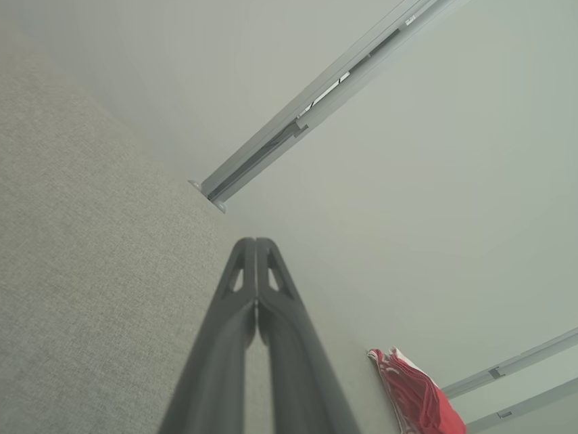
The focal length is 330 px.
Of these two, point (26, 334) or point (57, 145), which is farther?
point (57, 145)

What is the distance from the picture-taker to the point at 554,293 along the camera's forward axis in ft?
3.110

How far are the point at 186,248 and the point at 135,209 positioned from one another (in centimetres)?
5.8

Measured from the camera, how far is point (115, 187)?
272 millimetres

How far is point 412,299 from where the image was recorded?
94.1cm

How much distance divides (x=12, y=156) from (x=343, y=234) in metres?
0.708

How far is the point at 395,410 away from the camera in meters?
0.486

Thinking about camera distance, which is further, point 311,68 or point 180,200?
point 311,68

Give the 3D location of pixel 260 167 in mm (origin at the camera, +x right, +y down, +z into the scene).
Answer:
(-66, -109, 737)

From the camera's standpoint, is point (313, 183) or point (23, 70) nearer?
point (23, 70)

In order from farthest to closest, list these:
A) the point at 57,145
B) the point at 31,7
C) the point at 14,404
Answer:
the point at 31,7, the point at 57,145, the point at 14,404

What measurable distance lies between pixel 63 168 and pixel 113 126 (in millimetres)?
122

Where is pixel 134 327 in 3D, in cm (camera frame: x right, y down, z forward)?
(-9.9, 7.1, 20.3)

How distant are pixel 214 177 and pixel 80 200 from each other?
0.513 m

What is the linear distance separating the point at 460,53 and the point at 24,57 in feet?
2.262

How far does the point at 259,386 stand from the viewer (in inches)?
10.49

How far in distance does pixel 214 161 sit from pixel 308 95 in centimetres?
23.7

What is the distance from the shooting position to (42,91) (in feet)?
0.905

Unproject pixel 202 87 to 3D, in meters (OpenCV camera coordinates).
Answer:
(-0.169, -0.252, 0.635)

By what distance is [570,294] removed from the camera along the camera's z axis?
37.48 inches

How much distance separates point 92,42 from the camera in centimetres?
57.9

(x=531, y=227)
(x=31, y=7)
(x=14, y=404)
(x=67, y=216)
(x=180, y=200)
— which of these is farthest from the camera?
(x=531, y=227)

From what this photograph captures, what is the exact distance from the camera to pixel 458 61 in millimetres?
655
